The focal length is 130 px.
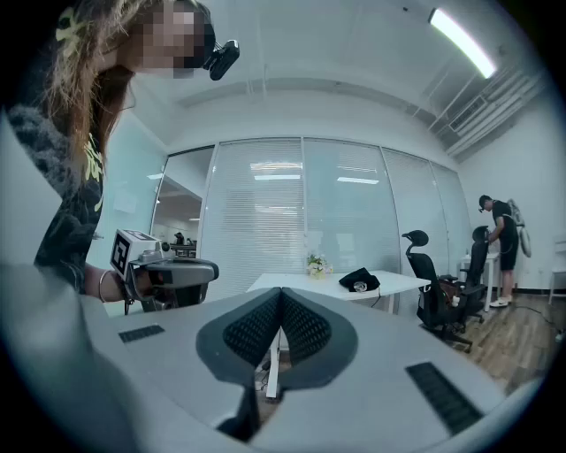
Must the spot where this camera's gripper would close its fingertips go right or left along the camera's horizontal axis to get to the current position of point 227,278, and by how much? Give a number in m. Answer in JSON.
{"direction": "left", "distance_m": 0.549}

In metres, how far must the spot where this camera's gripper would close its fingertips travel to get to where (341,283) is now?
0.844

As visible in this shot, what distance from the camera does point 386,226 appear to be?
4.158ft

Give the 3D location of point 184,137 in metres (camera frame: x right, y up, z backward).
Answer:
(-1.561, 1.342, -1.576)

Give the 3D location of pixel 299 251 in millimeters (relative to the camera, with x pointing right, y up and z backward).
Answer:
(145, -272, -1243)

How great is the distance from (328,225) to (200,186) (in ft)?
5.332

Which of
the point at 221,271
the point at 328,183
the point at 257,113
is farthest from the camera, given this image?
the point at 257,113

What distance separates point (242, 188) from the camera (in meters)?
1.396

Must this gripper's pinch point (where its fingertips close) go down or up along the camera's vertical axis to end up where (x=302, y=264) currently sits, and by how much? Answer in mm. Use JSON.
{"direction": "down", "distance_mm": 334}

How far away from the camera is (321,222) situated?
1.301 m

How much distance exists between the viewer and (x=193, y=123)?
5.362ft

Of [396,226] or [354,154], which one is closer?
[396,226]

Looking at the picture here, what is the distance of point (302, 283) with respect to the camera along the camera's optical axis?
0.861 meters

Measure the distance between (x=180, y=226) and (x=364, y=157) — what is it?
263.9 centimetres

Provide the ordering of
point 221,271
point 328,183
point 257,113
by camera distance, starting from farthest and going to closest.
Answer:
point 257,113 → point 328,183 → point 221,271

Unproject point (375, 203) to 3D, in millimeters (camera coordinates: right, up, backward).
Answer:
(1031, 228, -1322)

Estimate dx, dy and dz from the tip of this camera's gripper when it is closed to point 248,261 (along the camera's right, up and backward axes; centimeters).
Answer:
(-33.2, -31.6, -112.6)

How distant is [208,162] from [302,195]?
1.318 m

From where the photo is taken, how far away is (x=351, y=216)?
1303mm

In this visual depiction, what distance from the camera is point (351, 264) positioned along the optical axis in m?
1.214

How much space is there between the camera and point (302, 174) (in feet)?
4.636

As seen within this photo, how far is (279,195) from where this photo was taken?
1.366 metres

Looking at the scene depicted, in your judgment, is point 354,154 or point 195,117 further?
point 195,117

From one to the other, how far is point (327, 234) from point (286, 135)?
50.86 inches

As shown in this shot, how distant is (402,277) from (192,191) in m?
2.433

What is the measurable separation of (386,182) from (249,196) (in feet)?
5.410

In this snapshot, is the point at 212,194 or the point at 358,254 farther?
the point at 212,194
